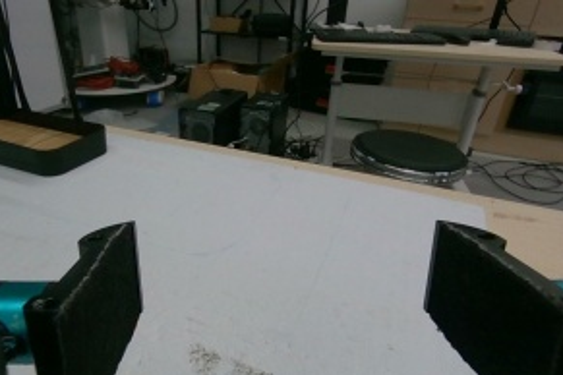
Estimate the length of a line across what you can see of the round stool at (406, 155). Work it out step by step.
Real size ≈ 30.1 cm
Opposite edges: (353, 145), (465, 167)
Apparent size = √((465 − 353)² + (167 − 145)²) = 114 px
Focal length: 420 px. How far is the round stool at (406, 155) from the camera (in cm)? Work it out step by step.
Distance from the camera = focal length × real size ÷ apparent size = 420 × 30.1 ÷ 114 = 110.9 cm
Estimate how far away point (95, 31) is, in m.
3.04
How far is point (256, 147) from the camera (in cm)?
190.3
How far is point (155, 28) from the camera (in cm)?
341.8
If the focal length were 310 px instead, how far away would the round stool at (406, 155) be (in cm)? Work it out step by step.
Distance from the camera = focal length × real size ÷ apparent size = 310 × 30.1 ÷ 114 = 81.9 cm
